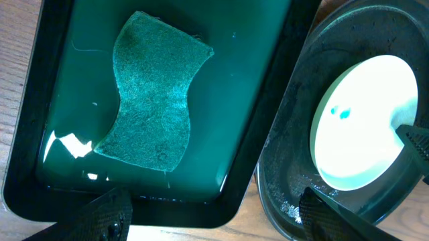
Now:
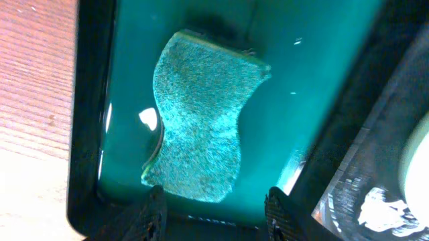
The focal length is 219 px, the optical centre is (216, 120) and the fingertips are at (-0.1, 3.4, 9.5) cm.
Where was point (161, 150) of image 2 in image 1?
[117, 120]
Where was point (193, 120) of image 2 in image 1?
[150, 88]
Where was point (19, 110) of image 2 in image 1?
out of view
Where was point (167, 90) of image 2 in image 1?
[127, 60]
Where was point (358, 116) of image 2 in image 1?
[278, 90]
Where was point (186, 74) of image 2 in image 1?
[145, 45]
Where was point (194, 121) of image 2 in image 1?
[151, 89]
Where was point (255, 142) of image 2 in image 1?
[201, 118]
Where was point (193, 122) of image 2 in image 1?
[150, 90]
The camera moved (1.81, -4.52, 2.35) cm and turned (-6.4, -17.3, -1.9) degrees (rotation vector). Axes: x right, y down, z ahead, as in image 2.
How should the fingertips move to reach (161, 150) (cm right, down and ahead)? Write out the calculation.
Match in image 1: (117, 120)
Lens distortion: small
Without the rotation = (117, 120) rotated by (6.4, 17.3, 1.9) degrees = (189, 94)
Disparity in y = 94 - 150 = -56 px
Pixels from centre = 94 - 120 = -26 px
Depth = (focal length * move down - pixels from centre * move ahead) / disparity = (219 * (-4.52) - (-26) * 2.35) / (-56) = (-989.88 - (-61.1)) / (-56) = -928.78 / (-56) = 16.6 cm
Right of the camera = (x - centre x) * depth / focal length = (161 - 216) * 16.6 / 219 = -4.2 cm
Down from the camera = (y - centre y) * depth / focal length = (150 - 120) * 16.6 / 219 = 2.3 cm
From the fingertips = (right, down, depth) - fingertips = (-4.2, 2.3, 16.6) - (-0.1, 3.4, 9.5) = (-4.1, -1.1, 7.1) cm
Would closing now pinch that exact spot? no
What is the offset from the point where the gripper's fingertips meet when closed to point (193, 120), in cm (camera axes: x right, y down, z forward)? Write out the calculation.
Match in image 1: (150, 88)
Lens distortion: small
Without the rotation = (150, 88) rotated by (6.4, 17.3, 1.9) degrees = (219, 63)
Disparity in y = 63 - 120 = -57 px
Pixels from centre = 63 - 120 = -57 px
Depth = (focal length * move down - pixels from centre * move ahead) / disparity = (219 * (-4.52) - (-57) * 2.35) / (-57) = (-989.88 - (-133.95)) / (-57) = -855.93 / (-57) = 15.0 cm
Right of the camera = (x - centre x) * depth / focal length = (193 - 216) * 15.0 / 219 = -1.6 cm
Down from the camera = (y - centre y) * depth / focal length = (120 - 120) * 15.0 / 219 = 0.0 cm
From the fingertips = (right, down, depth) - fingertips = (-1.6, 0.0, 15.0) - (-0.1, 3.4, 9.5) = (-1.5, -3.4, 5.5) cm
Would closing now pinch that exact spot? no
